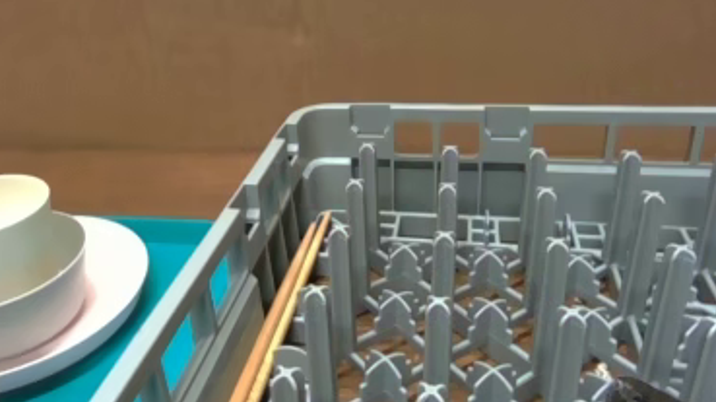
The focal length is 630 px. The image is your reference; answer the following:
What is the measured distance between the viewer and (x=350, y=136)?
46.4cm

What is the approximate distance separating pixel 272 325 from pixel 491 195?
0.20 m

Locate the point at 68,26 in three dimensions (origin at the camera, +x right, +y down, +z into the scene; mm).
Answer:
(-296, -179, 612)

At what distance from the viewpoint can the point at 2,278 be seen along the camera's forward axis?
341mm

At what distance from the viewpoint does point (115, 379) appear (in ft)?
0.71

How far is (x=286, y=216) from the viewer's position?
1.379 ft

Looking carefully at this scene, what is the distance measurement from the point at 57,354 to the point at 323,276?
0.18m

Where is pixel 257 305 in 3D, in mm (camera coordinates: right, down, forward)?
(-57, 59, 353)

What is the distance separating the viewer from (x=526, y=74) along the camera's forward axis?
0.58m

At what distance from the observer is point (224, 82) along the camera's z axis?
61.9 cm

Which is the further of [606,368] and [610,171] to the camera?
[610,171]

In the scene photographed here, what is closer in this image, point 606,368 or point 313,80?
point 606,368

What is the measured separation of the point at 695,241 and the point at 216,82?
432 millimetres

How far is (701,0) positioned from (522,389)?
38.4 cm

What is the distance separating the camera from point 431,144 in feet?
1.56

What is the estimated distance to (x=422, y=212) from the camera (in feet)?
1.57

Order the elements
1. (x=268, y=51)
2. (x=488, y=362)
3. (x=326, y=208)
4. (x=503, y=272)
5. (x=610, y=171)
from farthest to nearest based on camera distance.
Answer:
(x=268, y=51)
(x=326, y=208)
(x=610, y=171)
(x=503, y=272)
(x=488, y=362)

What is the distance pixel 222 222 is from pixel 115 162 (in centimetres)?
37.7

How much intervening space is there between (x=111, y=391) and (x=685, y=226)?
0.38m

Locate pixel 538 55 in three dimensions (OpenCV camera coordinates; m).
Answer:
(0.158, -0.129, 0.571)

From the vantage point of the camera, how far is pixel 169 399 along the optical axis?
251 mm

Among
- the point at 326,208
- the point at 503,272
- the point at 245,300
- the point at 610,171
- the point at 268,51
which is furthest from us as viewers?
the point at 268,51

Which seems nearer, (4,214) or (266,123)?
(4,214)
